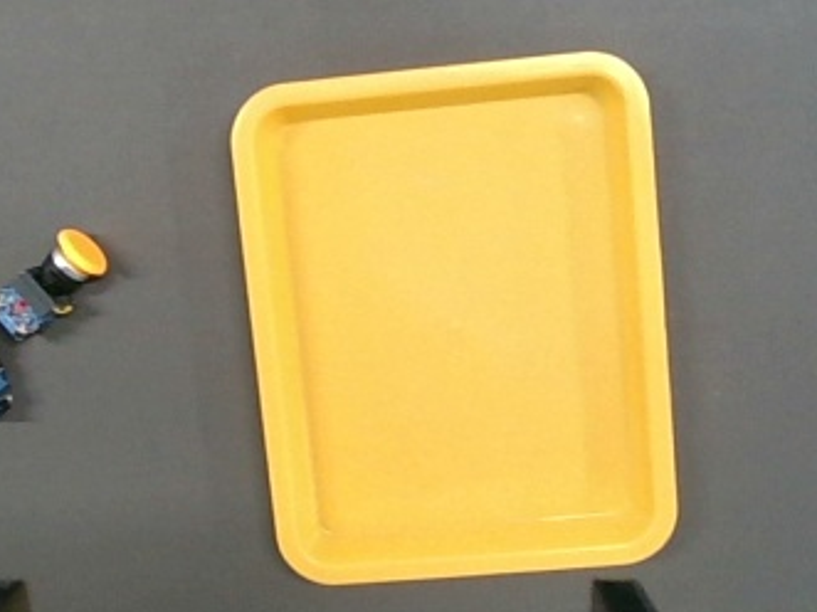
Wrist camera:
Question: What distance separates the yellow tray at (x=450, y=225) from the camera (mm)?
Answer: I'd say 636 mm.

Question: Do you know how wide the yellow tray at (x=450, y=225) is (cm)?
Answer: About 26.5 cm.

